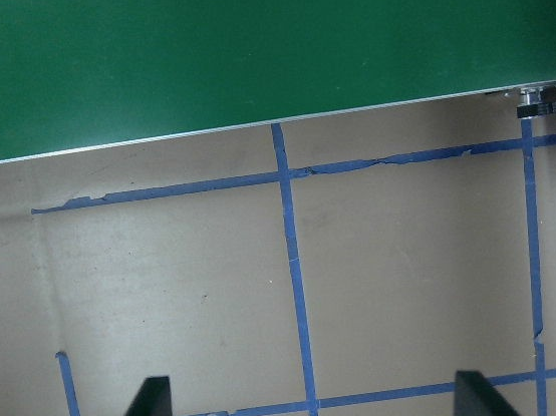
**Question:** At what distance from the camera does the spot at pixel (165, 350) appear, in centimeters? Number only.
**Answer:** 47.2

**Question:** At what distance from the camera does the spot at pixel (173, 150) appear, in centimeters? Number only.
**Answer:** 44.9

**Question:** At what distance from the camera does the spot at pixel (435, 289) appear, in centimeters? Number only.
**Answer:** 46.8

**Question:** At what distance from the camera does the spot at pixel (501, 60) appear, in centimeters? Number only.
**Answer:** 37.2

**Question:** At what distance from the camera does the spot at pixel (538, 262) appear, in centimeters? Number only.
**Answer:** 46.6

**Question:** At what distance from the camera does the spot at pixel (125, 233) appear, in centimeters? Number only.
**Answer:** 45.8

